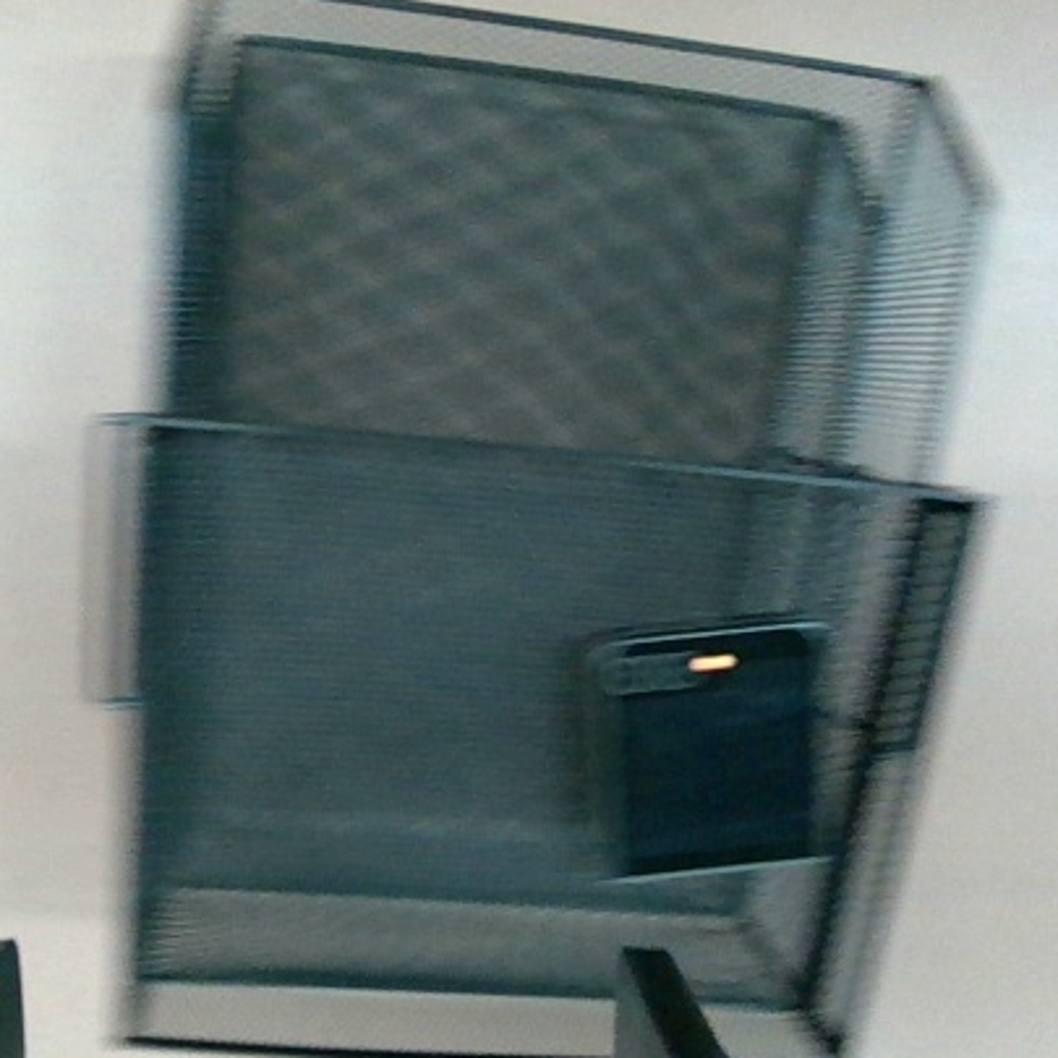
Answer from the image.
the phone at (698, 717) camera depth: 31.4 centimeters
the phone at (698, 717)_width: 6.9 centimeters
